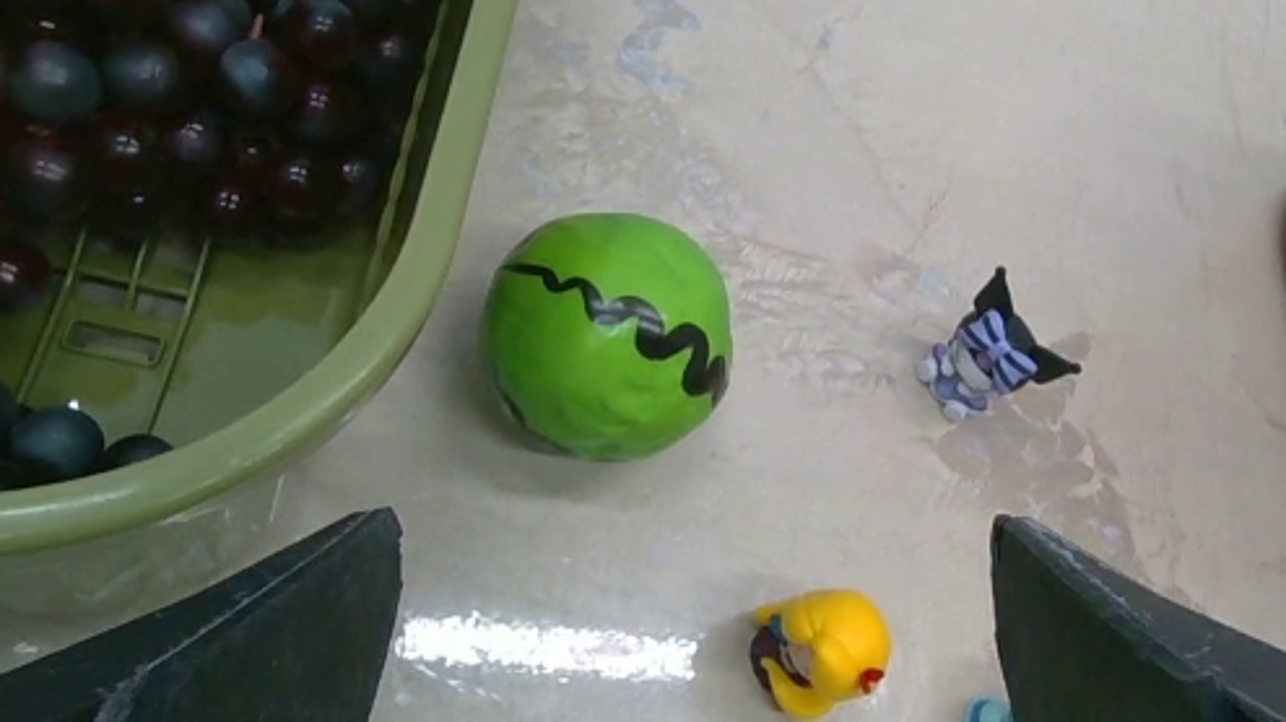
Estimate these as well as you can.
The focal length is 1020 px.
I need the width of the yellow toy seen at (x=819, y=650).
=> About 0.034 m.
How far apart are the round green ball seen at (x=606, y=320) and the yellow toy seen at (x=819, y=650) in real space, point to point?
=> About 0.120 m.
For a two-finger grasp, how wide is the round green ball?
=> About 0.076 m.
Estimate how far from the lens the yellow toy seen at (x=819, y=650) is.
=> About 0.311 m.
